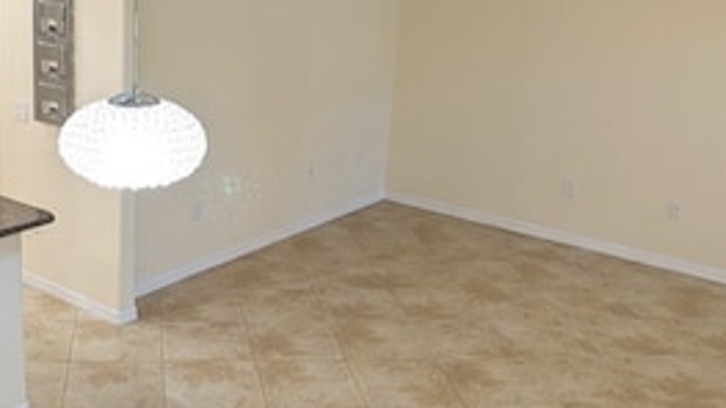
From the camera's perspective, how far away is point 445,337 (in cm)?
533

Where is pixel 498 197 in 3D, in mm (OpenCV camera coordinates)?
(979, -61, 7226)

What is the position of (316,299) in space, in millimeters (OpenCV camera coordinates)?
(-309, 579, 5638)

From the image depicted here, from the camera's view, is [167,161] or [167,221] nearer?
[167,161]

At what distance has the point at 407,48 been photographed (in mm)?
7319

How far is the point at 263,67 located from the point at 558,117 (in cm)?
223

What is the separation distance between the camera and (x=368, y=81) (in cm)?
708

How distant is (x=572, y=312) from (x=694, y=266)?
123 centimetres

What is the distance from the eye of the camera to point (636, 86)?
21.3ft

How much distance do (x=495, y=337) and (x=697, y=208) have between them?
1.94 m

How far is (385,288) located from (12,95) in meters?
2.60

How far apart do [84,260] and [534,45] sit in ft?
11.8

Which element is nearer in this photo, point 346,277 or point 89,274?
point 89,274

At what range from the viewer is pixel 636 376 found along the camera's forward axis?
201 inches

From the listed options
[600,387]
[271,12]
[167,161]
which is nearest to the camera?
[167,161]

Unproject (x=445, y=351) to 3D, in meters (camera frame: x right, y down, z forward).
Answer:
(0.42, 0.80, 5.16)

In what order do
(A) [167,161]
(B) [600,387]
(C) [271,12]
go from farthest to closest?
1. (C) [271,12]
2. (B) [600,387]
3. (A) [167,161]

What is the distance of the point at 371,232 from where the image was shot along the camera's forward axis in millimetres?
6873

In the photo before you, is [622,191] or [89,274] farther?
[622,191]

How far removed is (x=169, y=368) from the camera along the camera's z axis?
460 centimetres

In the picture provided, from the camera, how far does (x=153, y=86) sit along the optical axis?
5.07m

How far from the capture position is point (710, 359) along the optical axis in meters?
5.39

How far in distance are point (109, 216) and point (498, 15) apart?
343 cm
